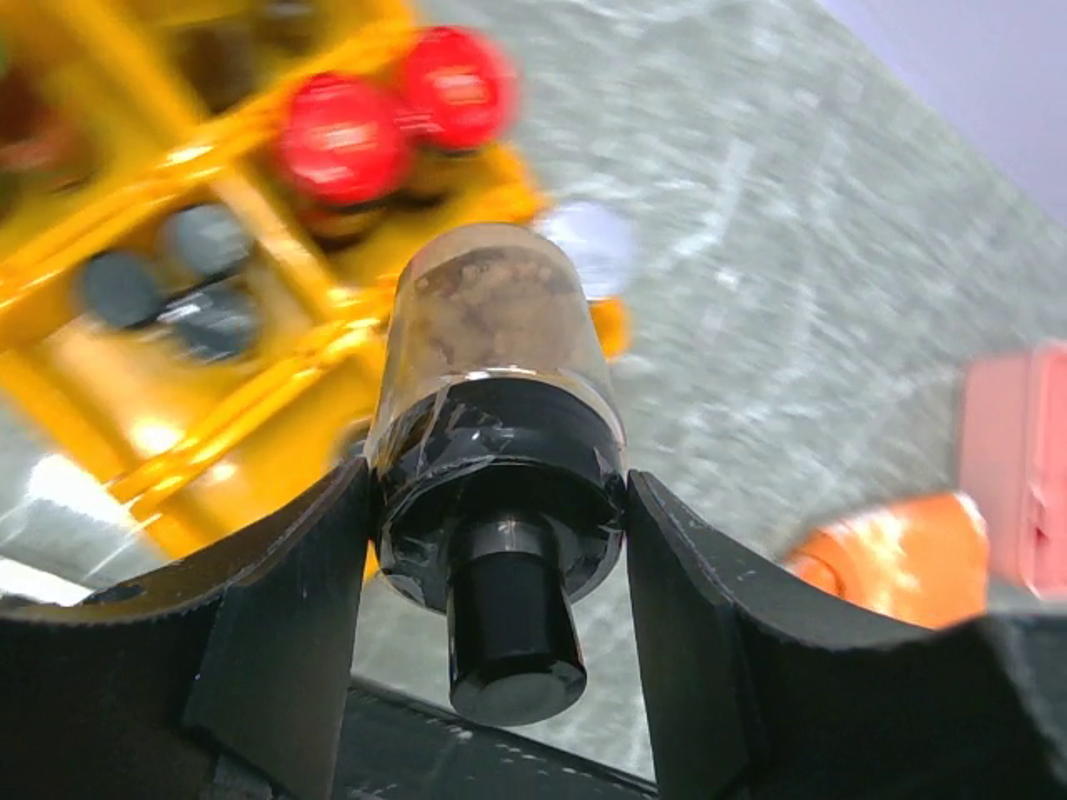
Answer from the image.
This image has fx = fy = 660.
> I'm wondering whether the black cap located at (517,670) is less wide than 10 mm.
No.
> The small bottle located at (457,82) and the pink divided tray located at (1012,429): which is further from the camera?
The pink divided tray is deeper.
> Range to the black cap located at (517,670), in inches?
Close to 4.1 in.
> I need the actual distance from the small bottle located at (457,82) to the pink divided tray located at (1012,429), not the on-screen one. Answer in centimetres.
That's roughly 59.7 cm.
